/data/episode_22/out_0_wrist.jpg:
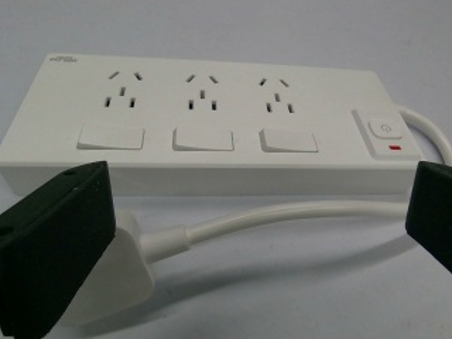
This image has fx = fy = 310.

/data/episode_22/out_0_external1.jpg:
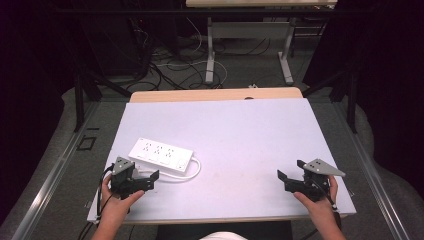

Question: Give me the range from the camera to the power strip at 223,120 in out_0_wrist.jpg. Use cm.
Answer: 16.6

